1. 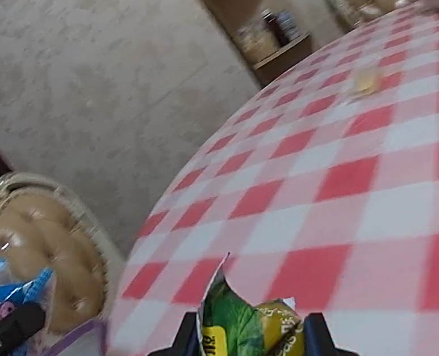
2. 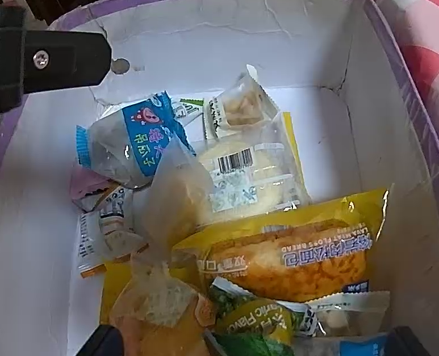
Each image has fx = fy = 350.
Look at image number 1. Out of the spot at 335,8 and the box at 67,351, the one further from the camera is the spot at 335,8.
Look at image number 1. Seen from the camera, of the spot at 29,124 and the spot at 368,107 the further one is the spot at 29,124.
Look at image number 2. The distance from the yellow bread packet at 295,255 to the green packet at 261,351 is 6 cm.
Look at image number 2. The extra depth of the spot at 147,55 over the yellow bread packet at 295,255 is 10 cm.
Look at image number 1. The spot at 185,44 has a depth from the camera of 109 cm.
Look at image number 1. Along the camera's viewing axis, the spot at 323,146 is 38 cm out.
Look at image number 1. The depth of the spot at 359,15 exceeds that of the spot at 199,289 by 92 cm.
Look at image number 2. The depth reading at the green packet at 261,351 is 16 cm.
